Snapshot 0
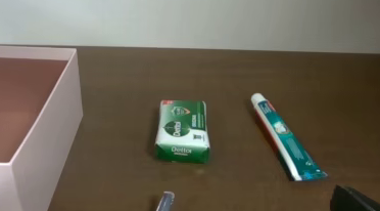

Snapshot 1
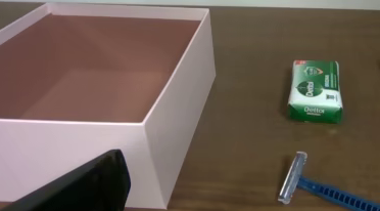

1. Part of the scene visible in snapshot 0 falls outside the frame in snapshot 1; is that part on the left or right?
right
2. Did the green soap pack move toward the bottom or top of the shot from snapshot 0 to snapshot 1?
top
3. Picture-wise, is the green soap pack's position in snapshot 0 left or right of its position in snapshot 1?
left
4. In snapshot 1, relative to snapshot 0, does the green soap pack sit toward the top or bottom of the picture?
top
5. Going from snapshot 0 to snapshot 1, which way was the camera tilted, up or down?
down
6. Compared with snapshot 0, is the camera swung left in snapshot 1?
yes
